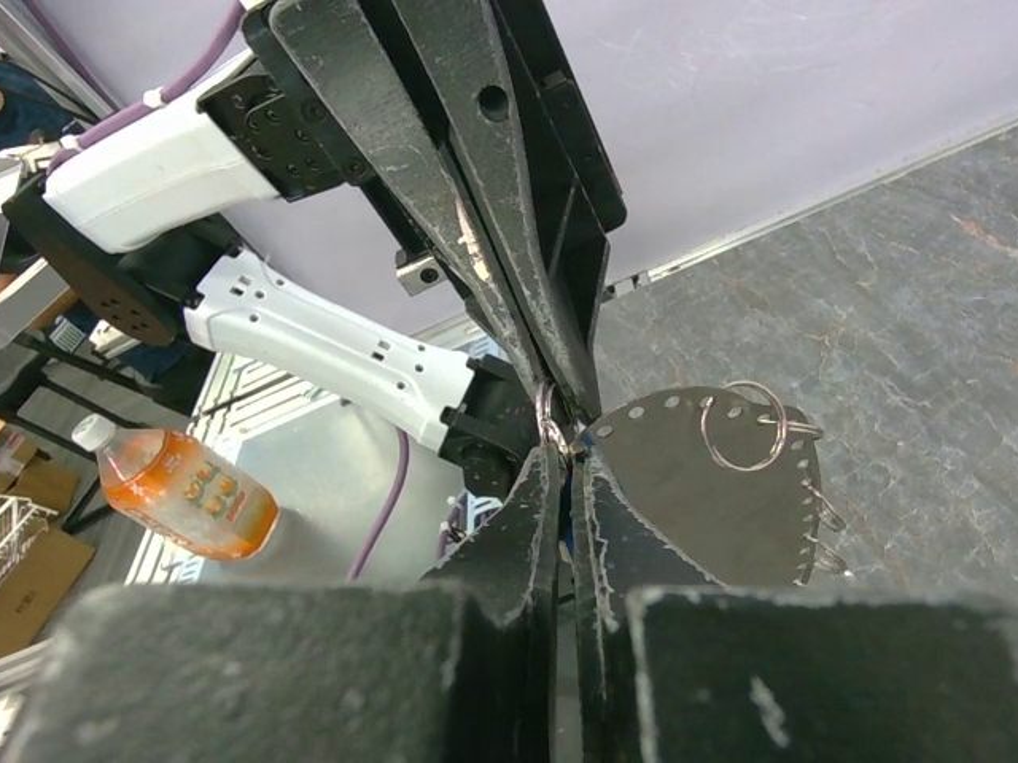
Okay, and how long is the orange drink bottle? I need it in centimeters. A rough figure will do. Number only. 20
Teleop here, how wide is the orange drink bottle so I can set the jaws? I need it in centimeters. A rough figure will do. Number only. 9
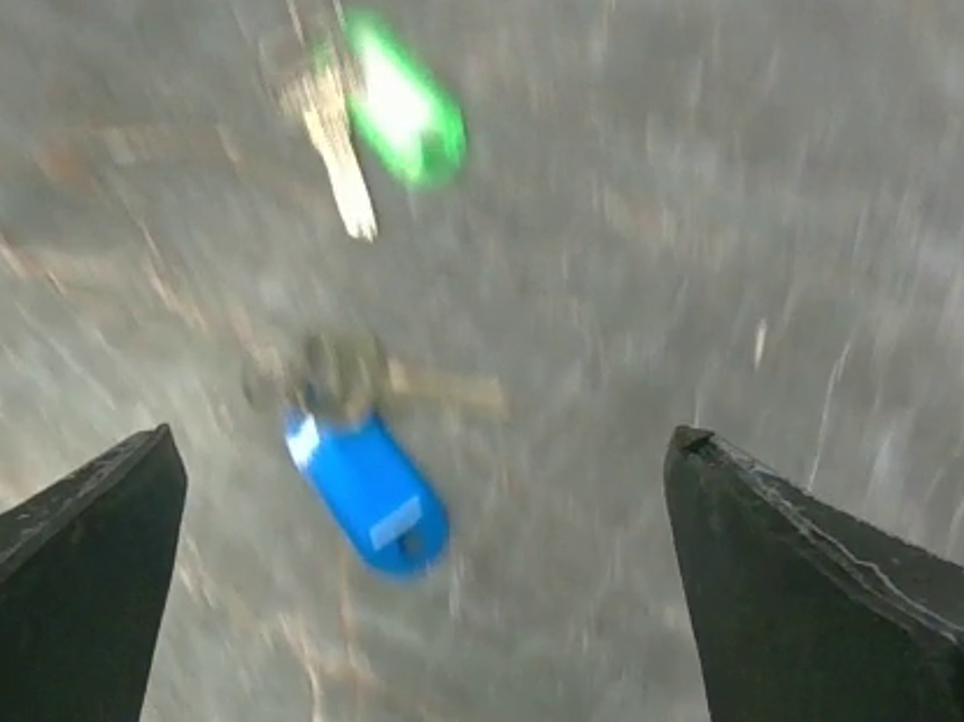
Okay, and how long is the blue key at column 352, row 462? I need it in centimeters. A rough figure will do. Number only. 4
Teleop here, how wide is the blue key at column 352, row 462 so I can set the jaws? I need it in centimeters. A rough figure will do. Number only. 2
